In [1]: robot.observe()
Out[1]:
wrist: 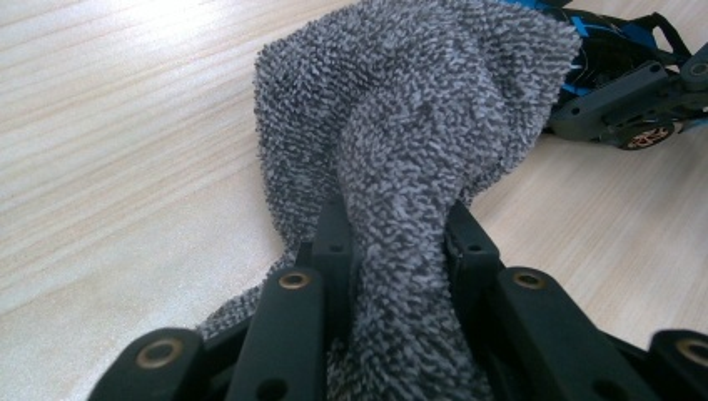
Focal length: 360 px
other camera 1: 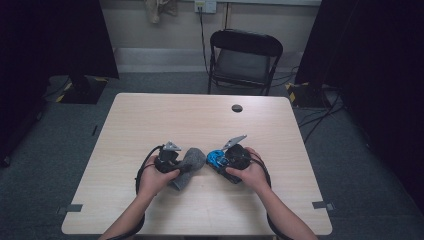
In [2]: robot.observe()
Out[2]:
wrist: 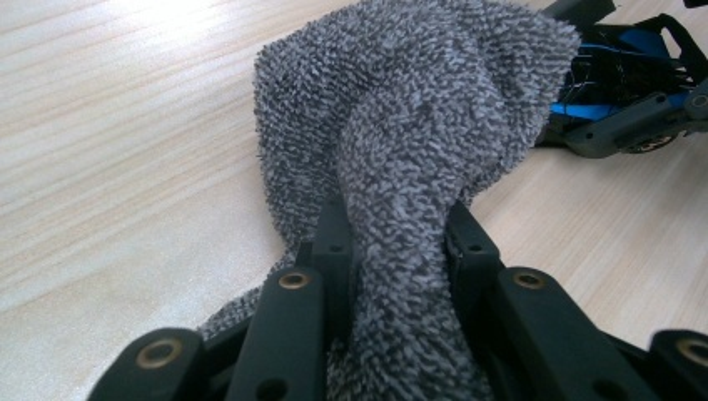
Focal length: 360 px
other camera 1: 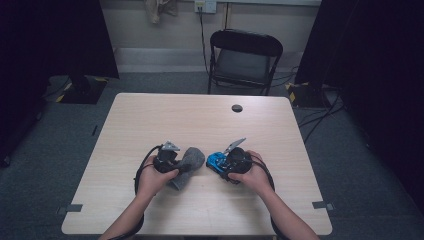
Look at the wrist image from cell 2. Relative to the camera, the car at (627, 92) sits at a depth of 16.8cm.
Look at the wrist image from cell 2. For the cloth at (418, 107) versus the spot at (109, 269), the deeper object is the spot at (109, 269).
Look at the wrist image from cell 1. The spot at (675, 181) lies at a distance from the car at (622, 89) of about 7.7cm.
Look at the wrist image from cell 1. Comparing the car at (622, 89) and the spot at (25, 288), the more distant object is the car at (622, 89).
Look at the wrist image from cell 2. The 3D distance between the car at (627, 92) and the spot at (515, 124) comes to 11.7cm.
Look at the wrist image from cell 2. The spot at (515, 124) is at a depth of 9.4cm.
